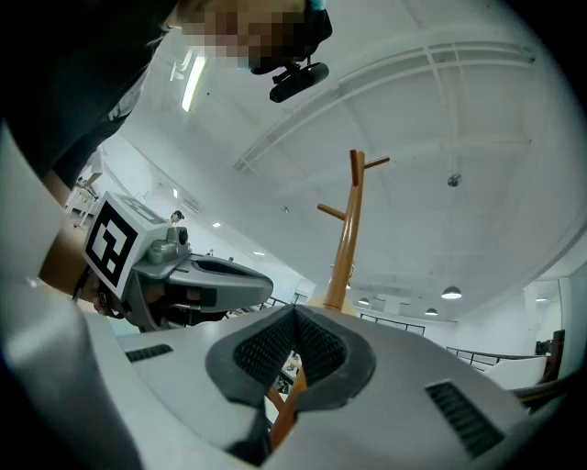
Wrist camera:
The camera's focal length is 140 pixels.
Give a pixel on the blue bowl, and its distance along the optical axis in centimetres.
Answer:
This image doesn't seem to have a blue bowl in it.
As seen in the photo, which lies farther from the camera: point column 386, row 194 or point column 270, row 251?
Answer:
Point column 270, row 251.
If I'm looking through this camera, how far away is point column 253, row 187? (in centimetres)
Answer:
352 centimeters.
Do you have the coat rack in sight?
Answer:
Yes.
